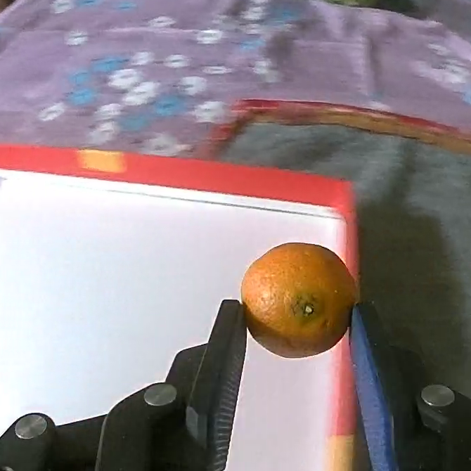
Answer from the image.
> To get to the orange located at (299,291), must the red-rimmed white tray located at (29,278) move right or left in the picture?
right
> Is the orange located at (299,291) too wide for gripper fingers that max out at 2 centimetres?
yes
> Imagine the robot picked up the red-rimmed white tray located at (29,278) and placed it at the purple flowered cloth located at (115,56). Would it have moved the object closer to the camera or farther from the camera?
farther
